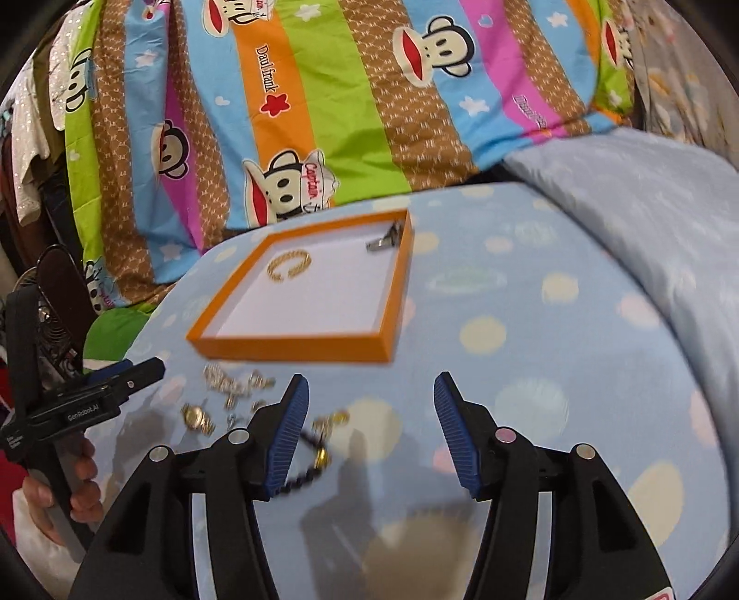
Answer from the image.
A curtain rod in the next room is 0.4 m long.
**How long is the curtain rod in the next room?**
0.4 m

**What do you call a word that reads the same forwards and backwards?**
A palindrome

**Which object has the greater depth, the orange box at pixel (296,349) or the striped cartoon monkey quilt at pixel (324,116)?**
the striped cartoon monkey quilt

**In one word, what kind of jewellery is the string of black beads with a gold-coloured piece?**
Bracelet

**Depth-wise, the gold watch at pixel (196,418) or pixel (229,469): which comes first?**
pixel (229,469)

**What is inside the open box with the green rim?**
The rim is orange; it holds a gold-coloured ring-shaped item and a silvery item.

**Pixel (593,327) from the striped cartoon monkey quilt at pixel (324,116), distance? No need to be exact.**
0.61 m

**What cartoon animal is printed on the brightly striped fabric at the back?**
The striped fabric is printed with cartoon monkey faces.

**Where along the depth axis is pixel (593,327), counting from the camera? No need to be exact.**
0.17 m

